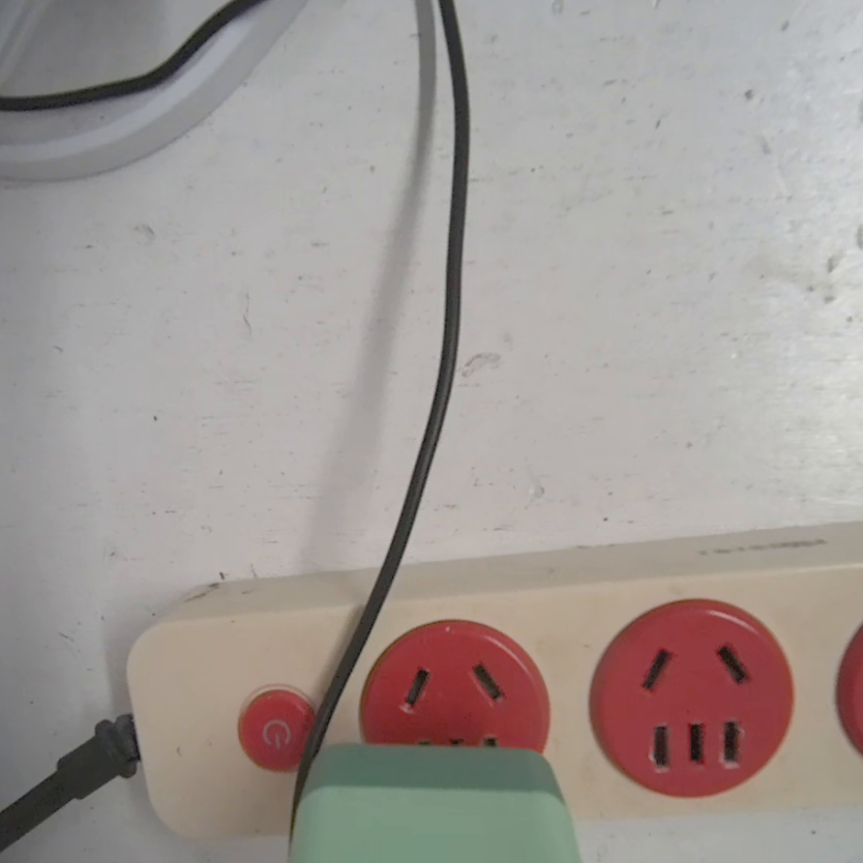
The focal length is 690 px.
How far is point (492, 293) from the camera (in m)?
0.146
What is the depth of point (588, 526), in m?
0.153
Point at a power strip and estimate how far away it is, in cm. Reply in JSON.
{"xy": [228, 666], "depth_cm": 13.7}
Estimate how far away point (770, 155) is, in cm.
13.6
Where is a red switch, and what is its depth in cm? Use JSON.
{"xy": [276, 722], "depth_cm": 13.7}
